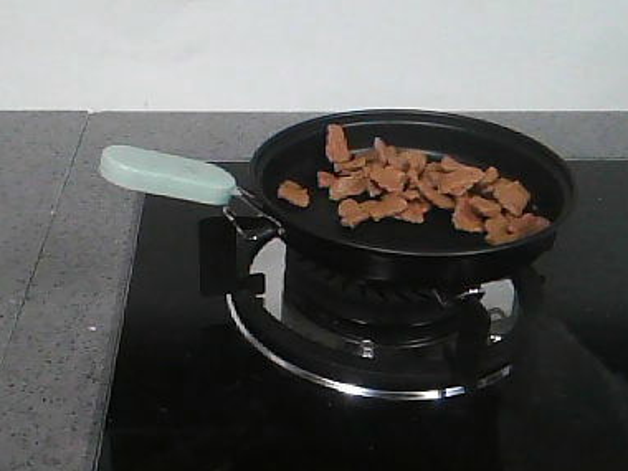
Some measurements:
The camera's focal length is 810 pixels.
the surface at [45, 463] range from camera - 36.5 centimetres
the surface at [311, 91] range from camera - 70.1 centimetres
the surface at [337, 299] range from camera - 42.7 centimetres
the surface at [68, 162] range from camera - 60.7 centimetres
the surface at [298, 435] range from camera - 38.5 centimetres
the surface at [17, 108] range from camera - 68.1 centimetres
